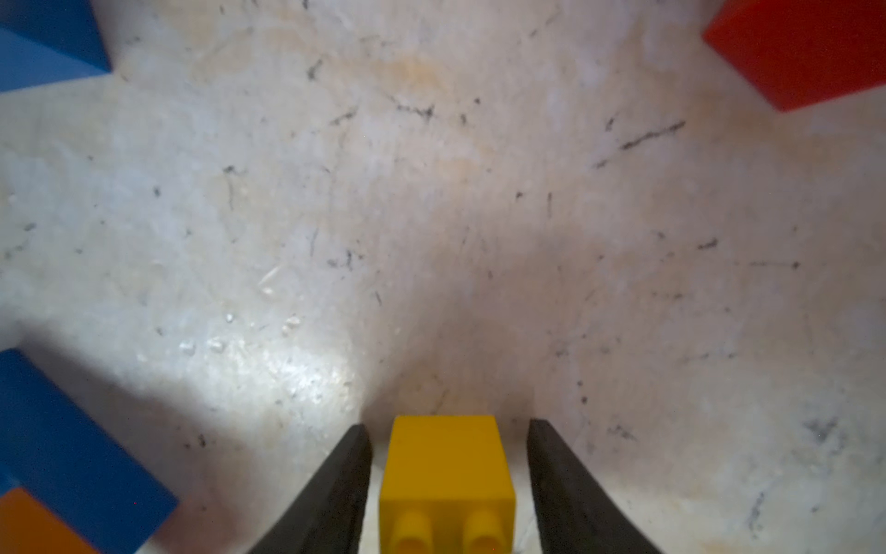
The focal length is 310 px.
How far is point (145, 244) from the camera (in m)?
0.086
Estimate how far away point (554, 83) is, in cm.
8.4
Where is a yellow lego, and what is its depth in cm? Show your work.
Location: (447, 502)
Opposite edges: (382, 484), (512, 484)
Apparent size = 512 - 382 = 130 px
Actual size ≈ 3.0 cm
Depth = focal length * actual size / apparent size = 310 * 3.0 / 130 = 7.2 cm
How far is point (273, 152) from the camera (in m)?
0.083
